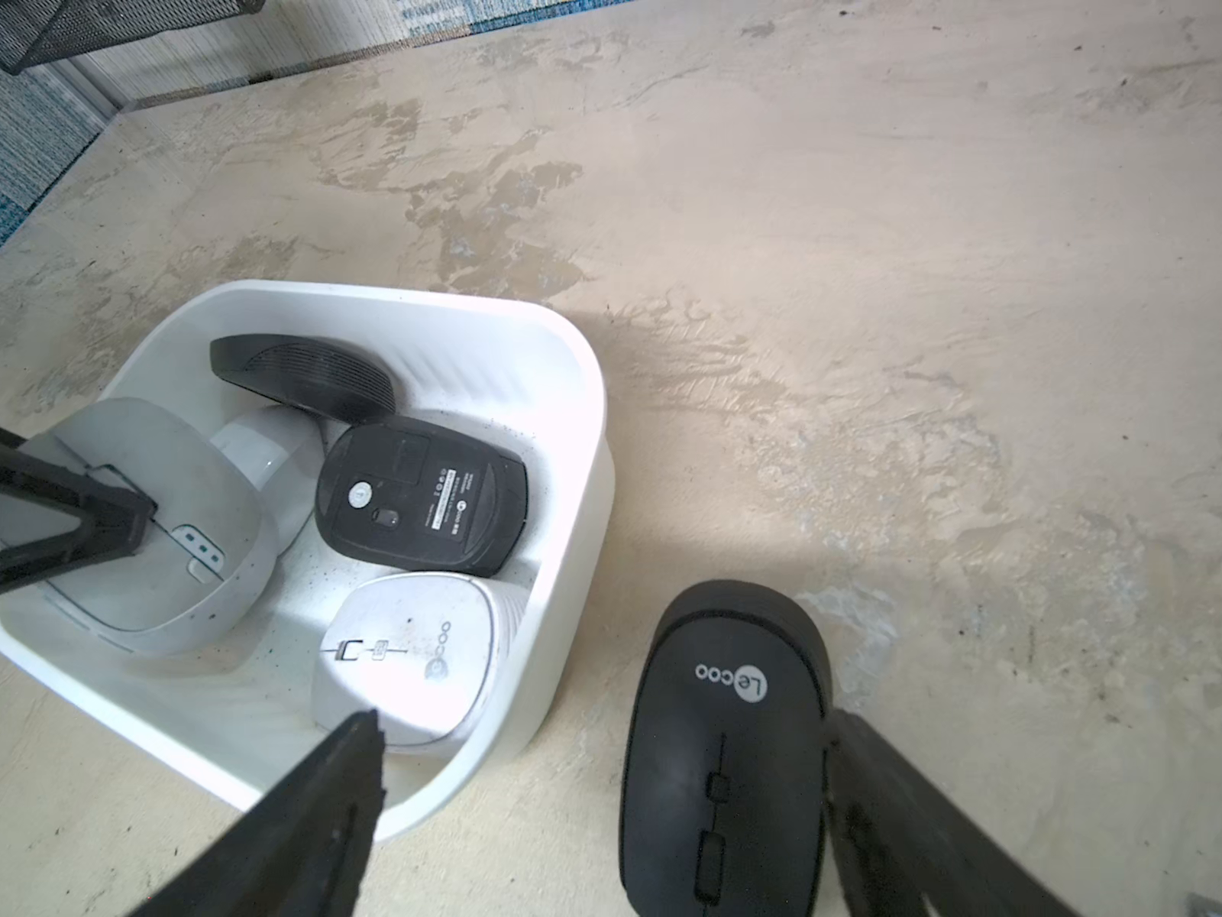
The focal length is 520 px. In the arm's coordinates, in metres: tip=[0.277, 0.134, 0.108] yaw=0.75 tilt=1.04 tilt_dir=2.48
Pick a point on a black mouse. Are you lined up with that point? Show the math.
Black mouse: at (725, 743)
Going straight down, the gripper lands at: (662, 767)
Offset right in the image ≈ 0.019 m
Offset up in the image ≈ 0.006 m
Image right, in the arm's axes = (cos(yaw), sin(yaw)) = (cos(0.75), sin(0.75)) = (0.732, 0.682)
Image up, in the arm's axes = (-sin(yaw), cos(yaw)) = (-0.682, 0.732)
Move = offset right × image right + offset up × image up = 0.019 × (0.732, 0.682) + 0.006 × (-0.682, 0.732) = (0.010, 0.017) m
New position = tip + move = (0.277, 0.134) + (0.010, 0.017) = (0.287, 0.151) m
Distance to move = √(0.010² + 0.017²) = 0.01972 m
Lined up (within 0.02 m)? 0.01972 < 0.02, so yes
